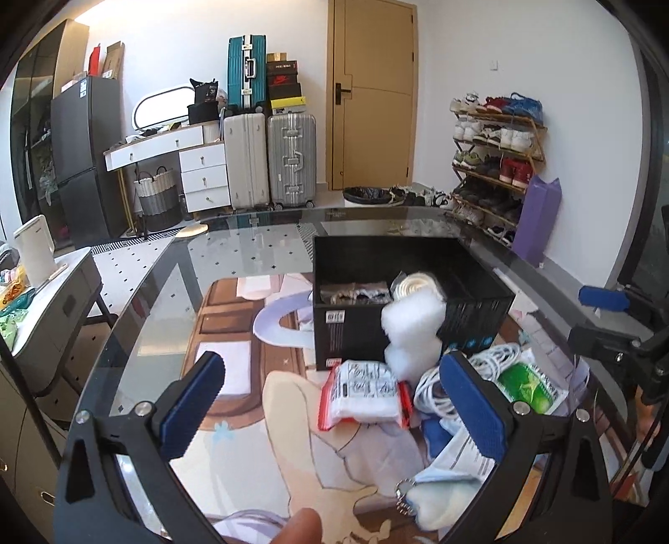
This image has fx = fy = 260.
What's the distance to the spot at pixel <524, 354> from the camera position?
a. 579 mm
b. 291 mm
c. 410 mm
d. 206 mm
d. 206 mm
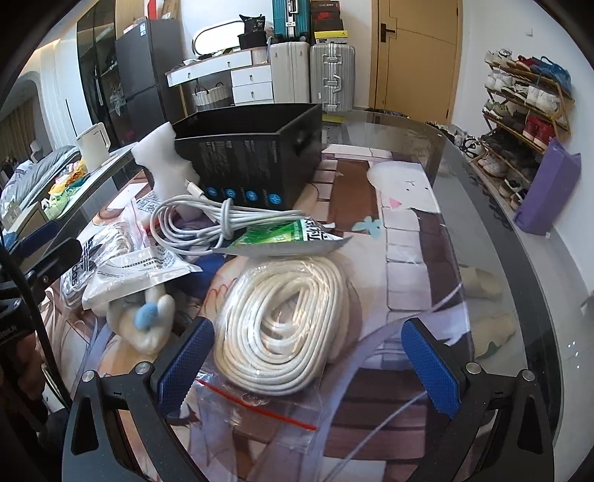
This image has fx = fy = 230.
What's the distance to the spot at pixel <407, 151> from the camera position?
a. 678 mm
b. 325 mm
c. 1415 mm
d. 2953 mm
b. 325 mm
